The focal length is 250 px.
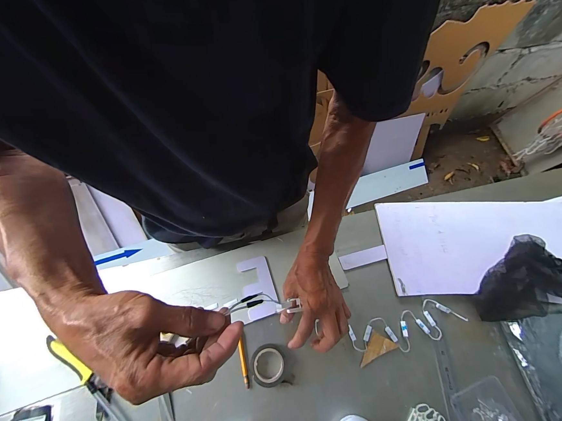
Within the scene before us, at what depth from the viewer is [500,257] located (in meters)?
0.50

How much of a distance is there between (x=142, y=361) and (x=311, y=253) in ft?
0.87

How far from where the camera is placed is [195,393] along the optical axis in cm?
39.8

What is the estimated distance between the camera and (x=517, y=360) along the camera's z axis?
0.44 metres

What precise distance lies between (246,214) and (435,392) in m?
0.43

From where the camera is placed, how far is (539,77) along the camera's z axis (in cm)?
146.7

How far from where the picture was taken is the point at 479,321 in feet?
1.55

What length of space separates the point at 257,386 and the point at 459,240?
0.49 m

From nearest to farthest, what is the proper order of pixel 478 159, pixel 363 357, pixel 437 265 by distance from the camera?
1. pixel 363 357
2. pixel 437 265
3. pixel 478 159

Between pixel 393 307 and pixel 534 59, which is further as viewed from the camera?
pixel 534 59

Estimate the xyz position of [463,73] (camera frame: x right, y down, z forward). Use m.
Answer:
(0.875, -0.662, 1.195)

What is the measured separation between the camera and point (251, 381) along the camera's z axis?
40.6cm

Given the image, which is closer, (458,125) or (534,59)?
(534,59)

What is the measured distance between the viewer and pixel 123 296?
20.0 cm

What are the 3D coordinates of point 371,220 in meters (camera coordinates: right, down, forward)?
(0.201, 0.023, 0.554)

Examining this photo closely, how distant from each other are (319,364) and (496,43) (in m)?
1.51

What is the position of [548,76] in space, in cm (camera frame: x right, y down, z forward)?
(155.5, -78.1, 144.5)

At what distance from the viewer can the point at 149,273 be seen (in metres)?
0.47

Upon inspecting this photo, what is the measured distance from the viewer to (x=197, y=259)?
0.50 metres

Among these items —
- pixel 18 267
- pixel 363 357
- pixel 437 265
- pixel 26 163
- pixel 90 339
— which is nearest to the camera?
pixel 90 339

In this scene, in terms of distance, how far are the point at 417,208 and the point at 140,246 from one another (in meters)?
1.17

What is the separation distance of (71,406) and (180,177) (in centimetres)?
41.9
